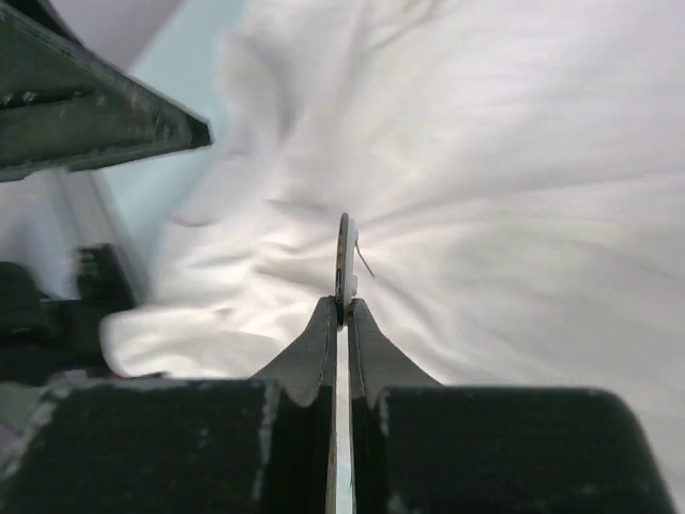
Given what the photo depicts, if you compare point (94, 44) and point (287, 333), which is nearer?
point (287, 333)

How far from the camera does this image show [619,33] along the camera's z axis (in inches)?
10.01

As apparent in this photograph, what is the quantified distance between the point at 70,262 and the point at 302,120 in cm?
31.9

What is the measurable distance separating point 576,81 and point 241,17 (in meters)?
0.306

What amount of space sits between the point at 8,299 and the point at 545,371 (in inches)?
14.98

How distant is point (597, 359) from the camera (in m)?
0.231

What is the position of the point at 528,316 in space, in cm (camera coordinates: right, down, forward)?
(10.9, 3.4, 25.0)

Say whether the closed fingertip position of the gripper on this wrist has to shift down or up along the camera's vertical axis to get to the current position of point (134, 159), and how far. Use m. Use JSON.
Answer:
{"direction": "up", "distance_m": 0.057}

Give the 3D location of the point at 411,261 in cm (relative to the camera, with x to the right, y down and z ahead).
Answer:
(4.4, 0.1, 28.7)

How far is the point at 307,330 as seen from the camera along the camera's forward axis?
0.110 metres

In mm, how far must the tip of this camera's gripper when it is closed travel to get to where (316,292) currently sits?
156

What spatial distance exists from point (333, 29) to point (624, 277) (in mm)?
287

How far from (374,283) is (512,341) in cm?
9.8

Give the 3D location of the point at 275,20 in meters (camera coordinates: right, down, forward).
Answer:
(-0.065, -0.217, 0.377)

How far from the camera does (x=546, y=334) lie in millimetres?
245

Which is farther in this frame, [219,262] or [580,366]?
[219,262]

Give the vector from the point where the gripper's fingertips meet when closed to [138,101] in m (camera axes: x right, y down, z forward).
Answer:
(-0.078, -0.077, 0.007)

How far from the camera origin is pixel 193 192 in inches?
15.38

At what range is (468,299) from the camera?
267 mm

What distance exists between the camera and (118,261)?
1.375 ft

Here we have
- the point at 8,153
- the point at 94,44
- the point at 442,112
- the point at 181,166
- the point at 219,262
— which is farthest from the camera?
the point at 94,44

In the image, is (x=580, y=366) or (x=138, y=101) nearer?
(x=138, y=101)

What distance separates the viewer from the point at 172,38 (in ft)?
1.461

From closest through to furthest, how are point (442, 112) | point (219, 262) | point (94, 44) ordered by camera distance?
point (442, 112) → point (219, 262) → point (94, 44)

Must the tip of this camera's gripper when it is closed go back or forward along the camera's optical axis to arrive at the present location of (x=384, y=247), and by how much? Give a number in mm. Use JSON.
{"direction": "forward", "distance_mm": 149}

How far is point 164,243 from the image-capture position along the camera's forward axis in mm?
388

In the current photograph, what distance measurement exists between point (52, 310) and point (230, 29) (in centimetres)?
29.3
